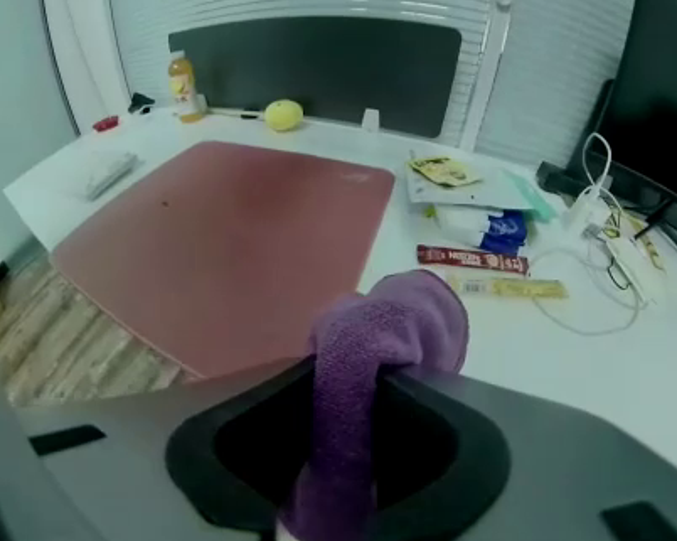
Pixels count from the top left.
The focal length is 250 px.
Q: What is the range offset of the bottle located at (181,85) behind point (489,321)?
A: Approx. 10.3 in.
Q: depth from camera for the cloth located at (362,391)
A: Approx. 3.6 in.
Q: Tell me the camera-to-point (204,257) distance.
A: Approx. 11.0 in.
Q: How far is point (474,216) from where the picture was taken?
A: Approx. 11.4 in.
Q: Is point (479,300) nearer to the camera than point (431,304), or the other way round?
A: Point (431,304).
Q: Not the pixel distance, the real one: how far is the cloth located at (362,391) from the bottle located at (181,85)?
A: Approx. 30.8 in.
